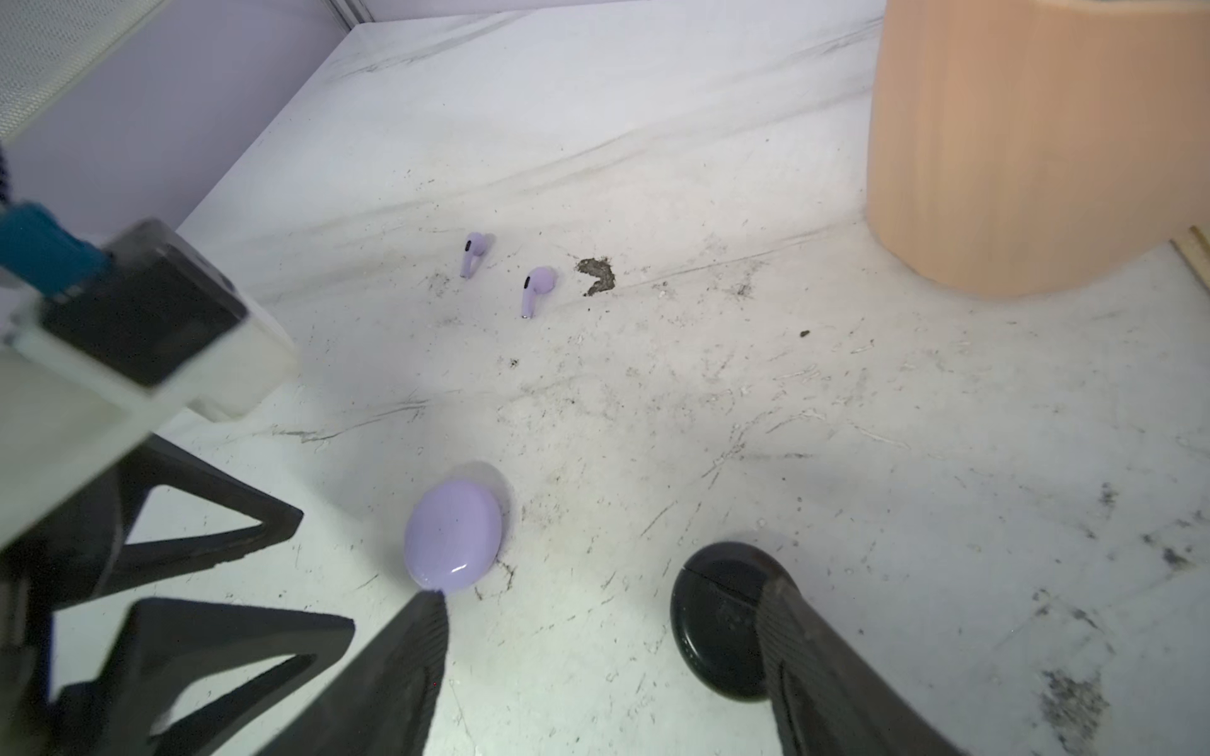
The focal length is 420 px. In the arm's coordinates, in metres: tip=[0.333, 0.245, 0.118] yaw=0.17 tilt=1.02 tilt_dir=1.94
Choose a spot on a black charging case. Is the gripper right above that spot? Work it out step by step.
Black charging case: pixel (720, 623)
Going straight down, the gripper lands at: (665, 616)
Gap right in the picture ≈ 0.023 m
Gap up in the picture ≈ -0.002 m
Picture right, in the arm's axes = (cos(yaw), sin(yaw)) = (cos(0.17), sin(0.17)) = (0.986, 0.169)
Picture up, in the arm's axes = (-sin(yaw), cos(yaw)) = (-0.169, 0.986)
Move = gap right · picture right + gap up · picture up = 0.023 · (0.986, 0.169) + (-0.002) · (-0.169, 0.986) = (0.023, 0.002) m
Goal = tip + move = (0.333, 0.245) + (0.023, 0.002) = (0.356, 0.247) m
Length of the move = √(0.023² + 0.002²) = 0.023 m
Lined up (within 0.02 m)? 0.023 ≥ 0.02, so no
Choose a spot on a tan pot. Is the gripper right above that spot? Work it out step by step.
Tan pot: pixel (1042, 143)
Going straight down, the gripper lands at: (665, 616)
Gap right in the picture ≈ 0.136 m
Gap up in the picture ≈ 0.111 m
Picture right, in the arm's axes = (cos(yaw), sin(yaw)) = (cos(0.17), sin(0.17)) = (0.986, 0.169)
Picture up, in the arm's axes = (-sin(yaw), cos(yaw)) = (-0.169, 0.986)
Move = gap right · picture right + gap up · picture up = 0.136 · (0.986, 0.169) + 0.111 · (-0.169, 0.986) = (0.115, 0.132) m
Goal = tip + move = (0.333, 0.245) + (0.115, 0.132) = (0.448, 0.377) m
Length of the move = √(0.115² + 0.132²) = 0.175 m
Lined up (within 0.02 m)? 0.175 ≥ 0.02, so no
